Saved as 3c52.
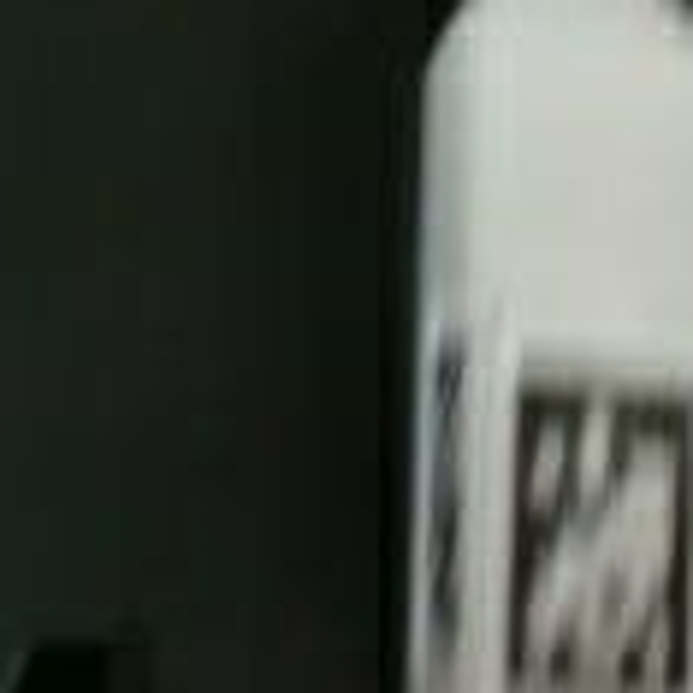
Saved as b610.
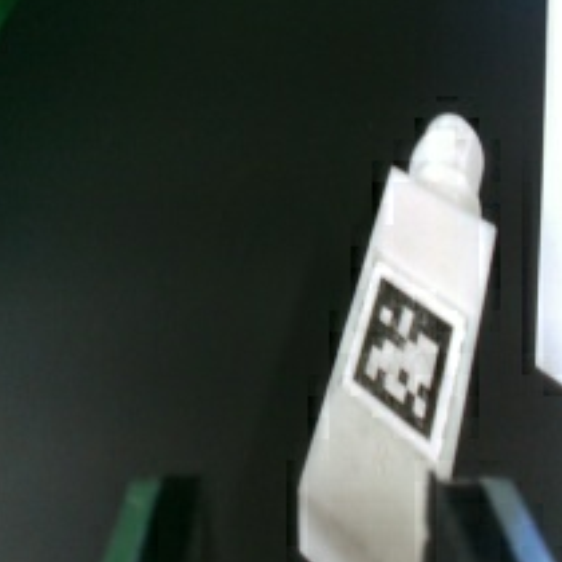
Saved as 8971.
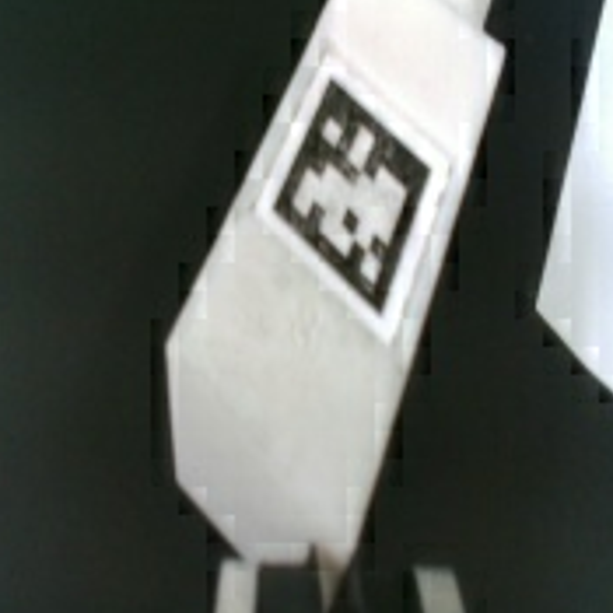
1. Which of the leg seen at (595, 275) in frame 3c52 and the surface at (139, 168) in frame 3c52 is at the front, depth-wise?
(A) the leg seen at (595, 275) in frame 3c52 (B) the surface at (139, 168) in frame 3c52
A
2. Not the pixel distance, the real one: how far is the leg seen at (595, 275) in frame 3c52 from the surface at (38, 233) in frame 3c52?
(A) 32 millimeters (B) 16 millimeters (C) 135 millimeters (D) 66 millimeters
D
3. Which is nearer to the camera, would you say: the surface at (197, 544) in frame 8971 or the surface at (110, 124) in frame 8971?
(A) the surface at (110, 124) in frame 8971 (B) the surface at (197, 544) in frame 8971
B
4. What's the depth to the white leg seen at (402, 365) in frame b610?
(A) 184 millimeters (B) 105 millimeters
B
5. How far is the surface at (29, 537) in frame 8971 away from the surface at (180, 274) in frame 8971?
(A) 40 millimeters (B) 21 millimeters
A
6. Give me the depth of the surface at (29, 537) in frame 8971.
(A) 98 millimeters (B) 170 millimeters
A
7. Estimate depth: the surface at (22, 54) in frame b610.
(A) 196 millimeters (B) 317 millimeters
A
